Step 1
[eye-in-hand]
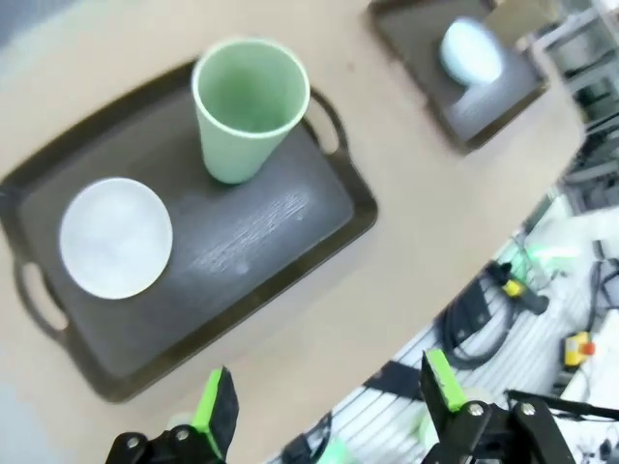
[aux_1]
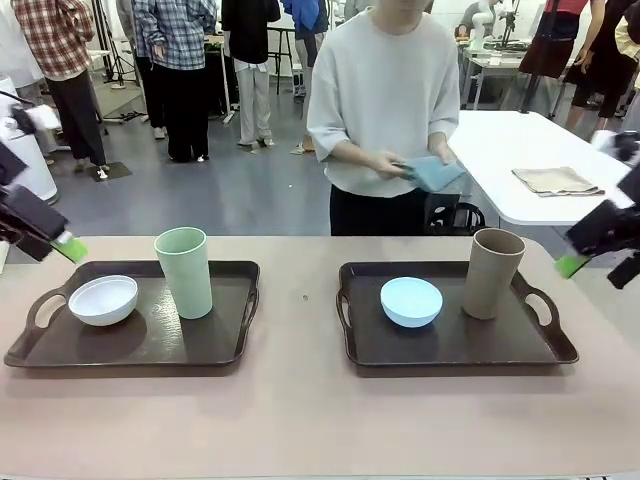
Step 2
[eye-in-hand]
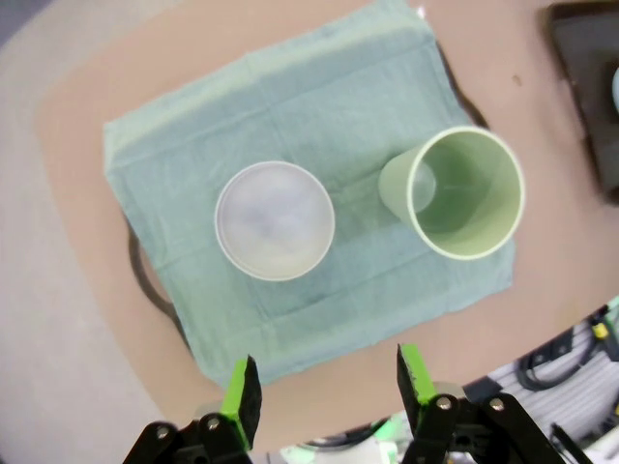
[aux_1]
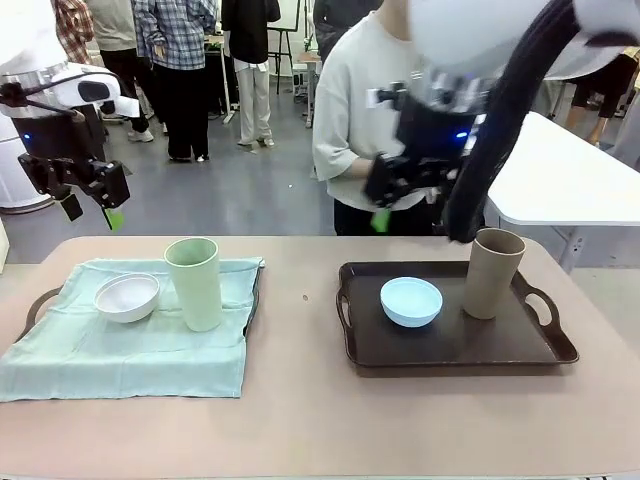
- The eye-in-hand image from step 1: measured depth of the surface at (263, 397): 39 cm
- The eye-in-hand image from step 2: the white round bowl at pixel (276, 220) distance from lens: 36 cm
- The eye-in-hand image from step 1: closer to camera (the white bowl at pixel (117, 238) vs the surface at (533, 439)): the surface at (533, 439)
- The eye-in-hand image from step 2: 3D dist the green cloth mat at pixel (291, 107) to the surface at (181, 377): 35 cm
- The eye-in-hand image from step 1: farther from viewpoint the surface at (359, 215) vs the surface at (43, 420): the surface at (359, 215)
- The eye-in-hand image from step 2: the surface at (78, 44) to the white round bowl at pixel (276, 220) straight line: 33 cm
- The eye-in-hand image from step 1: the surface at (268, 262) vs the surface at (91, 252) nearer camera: the surface at (91, 252)
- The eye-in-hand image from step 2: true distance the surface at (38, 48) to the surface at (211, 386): 51 cm
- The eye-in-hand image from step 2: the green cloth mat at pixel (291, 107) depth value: 34 cm
